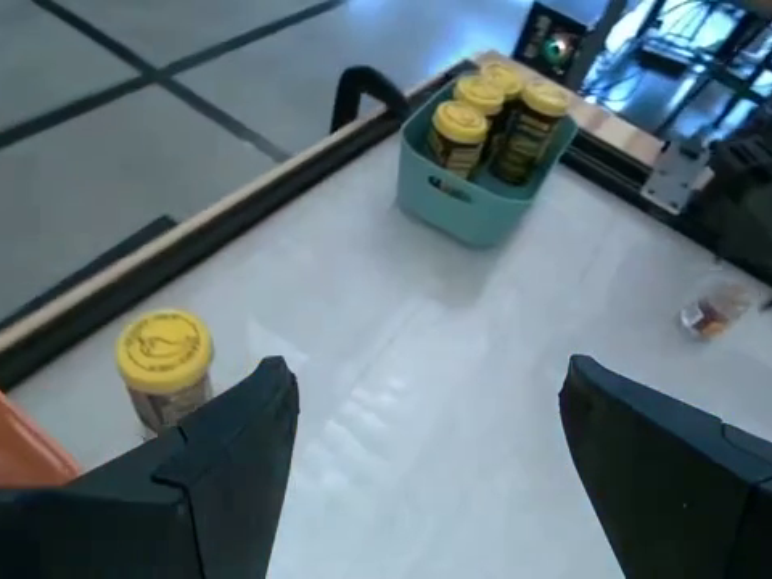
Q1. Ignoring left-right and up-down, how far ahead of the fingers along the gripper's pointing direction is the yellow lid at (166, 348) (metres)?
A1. around 0.158 metres

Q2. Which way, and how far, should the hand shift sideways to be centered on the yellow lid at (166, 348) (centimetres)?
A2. left 12.6 centimetres

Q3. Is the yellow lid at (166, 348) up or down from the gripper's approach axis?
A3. down

